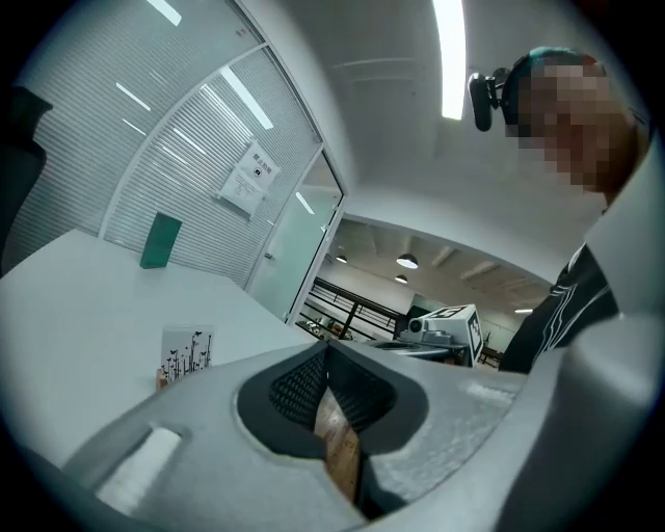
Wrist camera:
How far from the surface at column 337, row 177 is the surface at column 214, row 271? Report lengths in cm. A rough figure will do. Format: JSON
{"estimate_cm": 186}
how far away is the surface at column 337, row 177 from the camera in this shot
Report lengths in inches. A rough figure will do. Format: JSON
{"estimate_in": 79}
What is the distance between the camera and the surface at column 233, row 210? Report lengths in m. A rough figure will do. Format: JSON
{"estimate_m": 0.99}
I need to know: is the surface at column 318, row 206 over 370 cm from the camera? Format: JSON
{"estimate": false}
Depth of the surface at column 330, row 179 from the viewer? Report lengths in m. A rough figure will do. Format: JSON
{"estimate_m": 2.02}
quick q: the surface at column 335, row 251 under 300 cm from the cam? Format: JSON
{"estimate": false}
